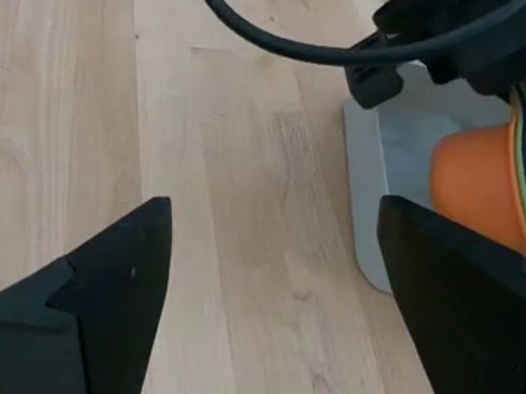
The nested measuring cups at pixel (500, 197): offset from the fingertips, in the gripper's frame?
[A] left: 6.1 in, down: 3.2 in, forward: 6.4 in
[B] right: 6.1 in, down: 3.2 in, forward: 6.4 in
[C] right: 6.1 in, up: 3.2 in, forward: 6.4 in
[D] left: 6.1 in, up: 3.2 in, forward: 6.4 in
B
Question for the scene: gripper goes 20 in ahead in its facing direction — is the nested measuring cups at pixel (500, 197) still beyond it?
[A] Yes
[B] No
B
